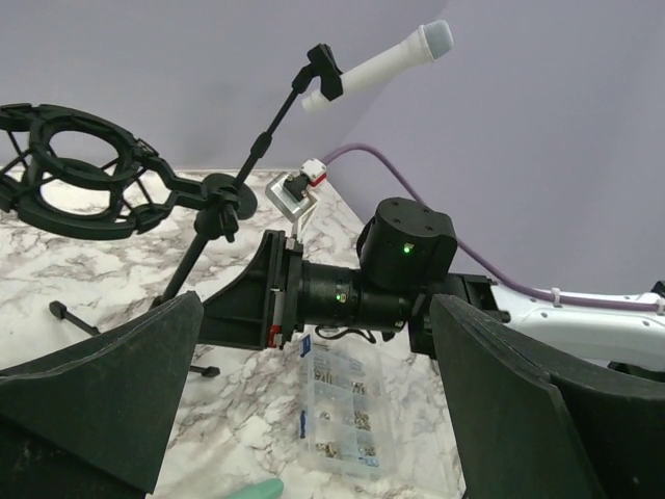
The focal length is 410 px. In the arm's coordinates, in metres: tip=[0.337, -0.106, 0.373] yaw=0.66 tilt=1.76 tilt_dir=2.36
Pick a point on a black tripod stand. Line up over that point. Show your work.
Black tripod stand: at (230, 203)
Going straight down, the gripper lands: below the picture
Gap right in the picture ≈ -0.035 m
Gap up in the picture ≈ 0.150 m
Picture right, in the arm's axes = (cos(yaw), sin(yaw)) = (cos(0.66), sin(0.66)) = (0.790, 0.613)
Picture up, in the arm's axes = (-sin(yaw), cos(yaw)) = (-0.613, 0.790)
Move = gap right × picture right + gap up × picture up = -0.035 × (0.790, 0.613) + 0.150 × (-0.613, 0.790) = (-0.120, 0.097) m
Target = tip + move = (0.337, -0.106) + (-0.120, 0.097) = (0.217, -0.009) m
Distance to move = √((-0.120)² + 0.097²) = 0.154 m
Lined up to begin with (within 0.02 m)? 0.154 ≥ 0.02, so no
